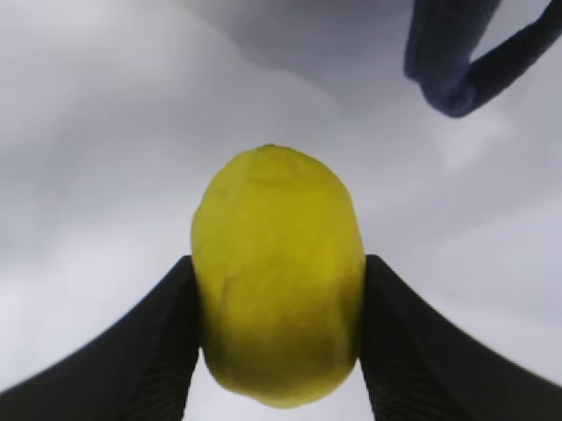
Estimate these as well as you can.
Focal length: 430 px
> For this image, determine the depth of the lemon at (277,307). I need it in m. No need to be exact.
The lemon at (277,307) sits about 0.10 metres away.
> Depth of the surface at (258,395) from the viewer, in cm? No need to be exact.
11 centimetres, roughly.
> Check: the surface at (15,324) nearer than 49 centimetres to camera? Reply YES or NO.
YES
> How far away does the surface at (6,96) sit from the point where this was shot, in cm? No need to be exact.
It's about 20 centimetres away.
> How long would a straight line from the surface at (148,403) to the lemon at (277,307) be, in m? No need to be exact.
I get 0.03 metres.
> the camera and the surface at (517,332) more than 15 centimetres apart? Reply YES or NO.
YES
